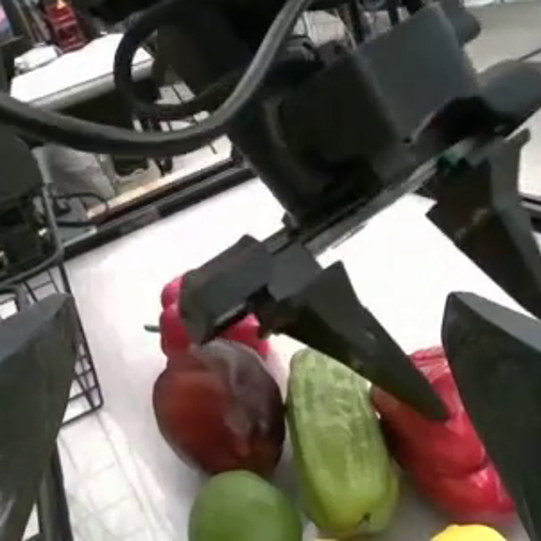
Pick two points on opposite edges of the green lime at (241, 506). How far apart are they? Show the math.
Physical size ≈ 4.3 cm
Edges: (194, 506), (292, 506)
Apparent size = 292 - 194 = 98 px
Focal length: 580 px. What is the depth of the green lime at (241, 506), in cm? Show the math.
Distance = focal length * physical size / apparent size = 580 * 4.3 / 98 = 25.4 cm
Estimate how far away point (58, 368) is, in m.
0.094
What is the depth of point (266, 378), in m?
0.313
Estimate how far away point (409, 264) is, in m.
0.462
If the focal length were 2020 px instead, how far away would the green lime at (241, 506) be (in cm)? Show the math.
Distance = focal length * physical size / apparent size = 2020 * 4.3 / 98 = 88.6 cm
